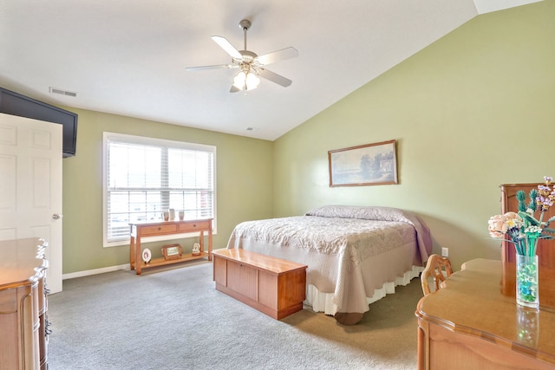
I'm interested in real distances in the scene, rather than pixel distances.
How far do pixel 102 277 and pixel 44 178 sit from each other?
1.58 meters

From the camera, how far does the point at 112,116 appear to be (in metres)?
4.27

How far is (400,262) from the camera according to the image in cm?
325

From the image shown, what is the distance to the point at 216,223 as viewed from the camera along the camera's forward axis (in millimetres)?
5391

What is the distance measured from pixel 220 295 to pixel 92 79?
3067 millimetres

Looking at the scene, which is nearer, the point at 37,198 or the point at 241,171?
the point at 37,198

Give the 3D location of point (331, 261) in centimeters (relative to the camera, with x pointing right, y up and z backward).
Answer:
(52, -73, -261)

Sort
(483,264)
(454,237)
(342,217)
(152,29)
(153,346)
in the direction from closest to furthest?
(483,264) → (153,346) → (152,29) → (454,237) → (342,217)

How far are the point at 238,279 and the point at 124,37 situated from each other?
9.24 ft

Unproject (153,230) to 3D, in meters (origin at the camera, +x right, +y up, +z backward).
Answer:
(-1.92, -0.70, -4.22)

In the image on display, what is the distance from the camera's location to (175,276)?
396cm

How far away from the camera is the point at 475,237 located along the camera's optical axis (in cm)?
350

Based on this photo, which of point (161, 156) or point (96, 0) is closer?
point (96, 0)

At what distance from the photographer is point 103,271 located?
4.14 m

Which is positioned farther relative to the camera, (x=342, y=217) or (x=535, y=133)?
(x=342, y=217)

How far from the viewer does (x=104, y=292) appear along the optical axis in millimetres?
3324

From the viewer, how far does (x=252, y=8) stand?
2662 mm

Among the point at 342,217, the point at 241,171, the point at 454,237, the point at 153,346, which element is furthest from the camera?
the point at 241,171

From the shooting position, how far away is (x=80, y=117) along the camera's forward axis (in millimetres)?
3982

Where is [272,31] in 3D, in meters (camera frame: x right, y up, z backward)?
(-0.05, 1.71, -3.03)

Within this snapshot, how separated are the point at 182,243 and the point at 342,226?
10.2 ft

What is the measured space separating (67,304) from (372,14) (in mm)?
4628

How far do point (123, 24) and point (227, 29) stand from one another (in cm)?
100
